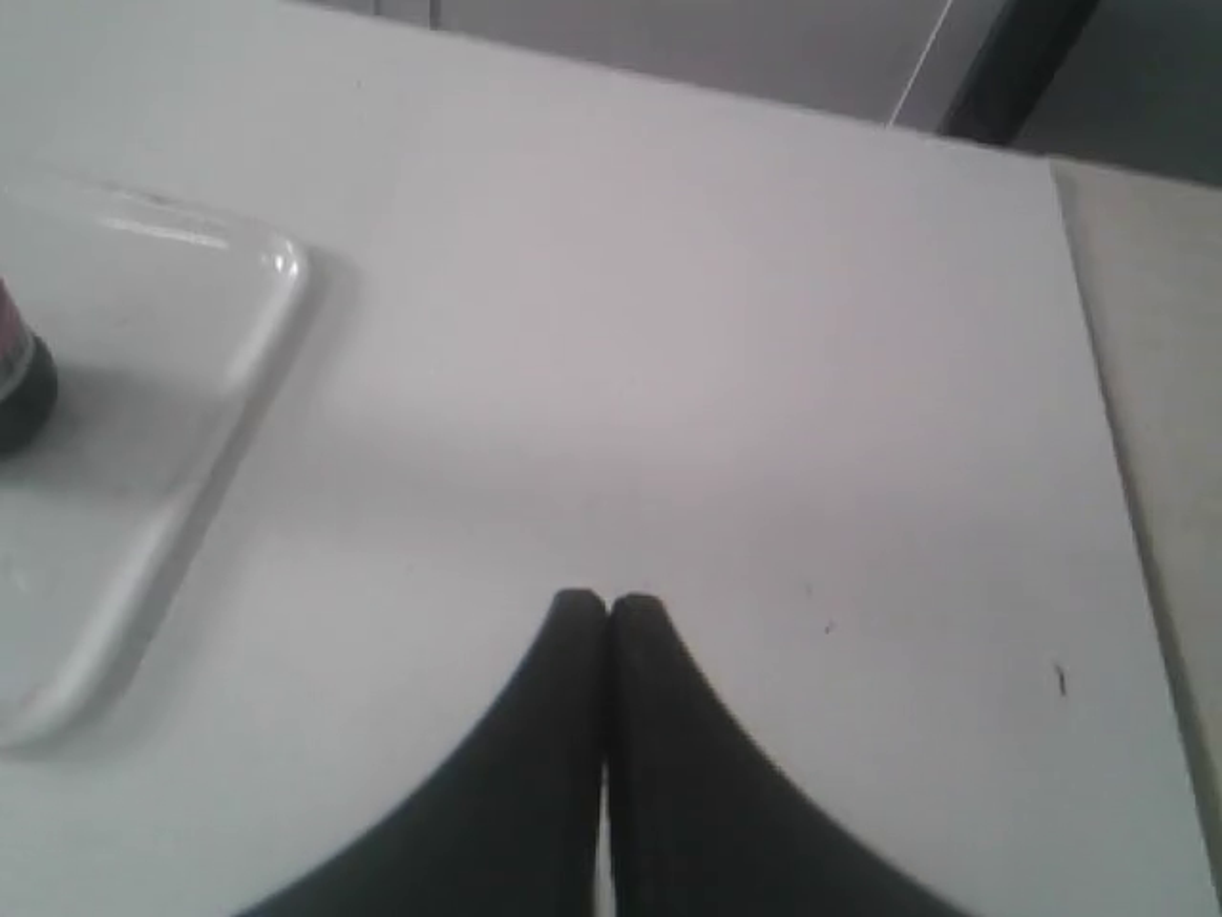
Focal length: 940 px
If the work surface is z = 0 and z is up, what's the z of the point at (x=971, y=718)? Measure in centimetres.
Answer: 0.0
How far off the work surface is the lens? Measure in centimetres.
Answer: 37.5
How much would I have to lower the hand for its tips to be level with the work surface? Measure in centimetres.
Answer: 25.9
